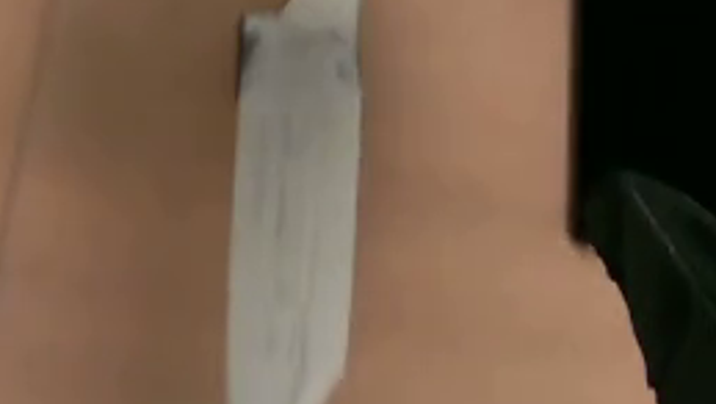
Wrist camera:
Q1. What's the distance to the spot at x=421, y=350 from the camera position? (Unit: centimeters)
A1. Depth: 33.8 centimeters.

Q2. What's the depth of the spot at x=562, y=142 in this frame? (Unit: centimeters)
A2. The depth is 37.6 centimeters.

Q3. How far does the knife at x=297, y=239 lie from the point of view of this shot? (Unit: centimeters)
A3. Estimated at 33.0 centimeters.

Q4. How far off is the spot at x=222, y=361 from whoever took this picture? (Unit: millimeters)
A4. That's 323 millimeters.

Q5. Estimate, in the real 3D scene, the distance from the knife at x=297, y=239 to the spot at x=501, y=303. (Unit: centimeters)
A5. Roughly 8.0 centimeters.

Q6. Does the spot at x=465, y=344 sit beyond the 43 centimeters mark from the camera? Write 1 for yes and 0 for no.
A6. 0

